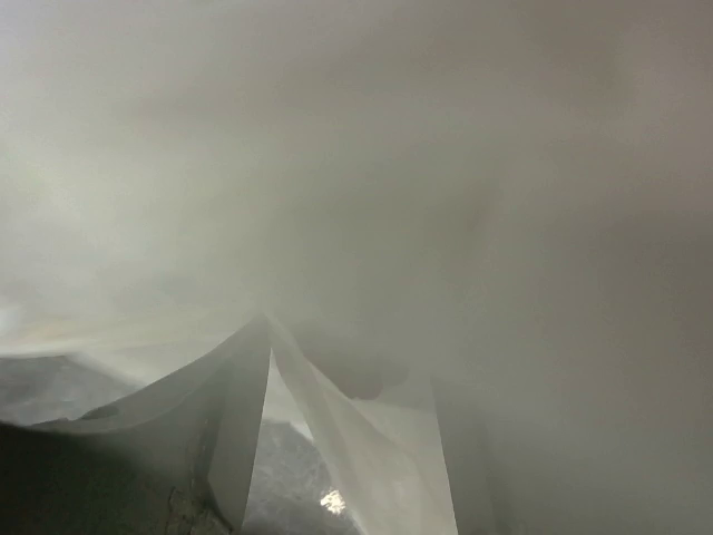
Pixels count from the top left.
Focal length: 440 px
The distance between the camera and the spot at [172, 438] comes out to 68 mm.
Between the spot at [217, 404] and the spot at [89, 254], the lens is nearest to the spot at [217, 404].
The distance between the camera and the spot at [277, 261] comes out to 278 mm.
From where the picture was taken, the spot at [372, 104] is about 250 mm away.
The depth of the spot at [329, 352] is 265 mm.
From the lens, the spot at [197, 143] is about 285 mm away.
